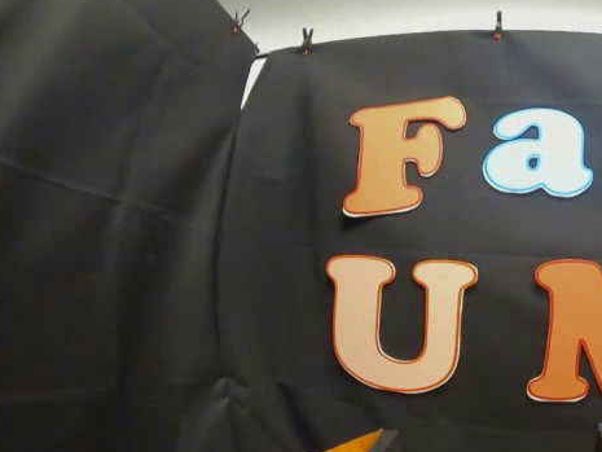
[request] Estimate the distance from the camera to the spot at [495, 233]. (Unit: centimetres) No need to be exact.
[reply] 72
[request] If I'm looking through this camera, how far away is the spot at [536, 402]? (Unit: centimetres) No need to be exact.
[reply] 60
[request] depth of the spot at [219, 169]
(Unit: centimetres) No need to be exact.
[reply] 98
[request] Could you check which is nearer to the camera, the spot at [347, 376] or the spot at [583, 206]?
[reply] spot at [583, 206]
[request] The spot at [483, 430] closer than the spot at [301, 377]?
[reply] yes
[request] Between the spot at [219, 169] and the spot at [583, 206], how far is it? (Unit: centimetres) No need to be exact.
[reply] 81
